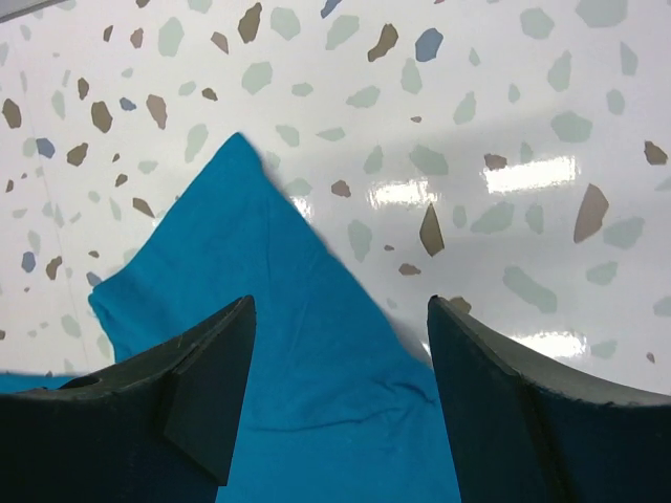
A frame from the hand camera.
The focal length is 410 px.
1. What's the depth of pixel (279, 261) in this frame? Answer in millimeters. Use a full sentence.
The estimated depth of pixel (279, 261) from the camera is 234 mm.
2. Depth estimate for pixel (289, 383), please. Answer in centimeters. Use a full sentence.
The distance between the lens and pixel (289, 383) is 24.5 cm.
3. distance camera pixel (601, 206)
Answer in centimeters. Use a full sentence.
Pixel (601, 206) has a depth from the camera of 19.2 cm.
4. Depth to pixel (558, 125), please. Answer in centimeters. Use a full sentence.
From the viewpoint of this photo, pixel (558, 125) is 19.1 cm away.
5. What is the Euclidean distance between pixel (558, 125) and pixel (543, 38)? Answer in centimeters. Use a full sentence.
distance from pixel (558, 125) to pixel (543, 38) is roughly 4.0 cm
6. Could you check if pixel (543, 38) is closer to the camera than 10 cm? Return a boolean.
False
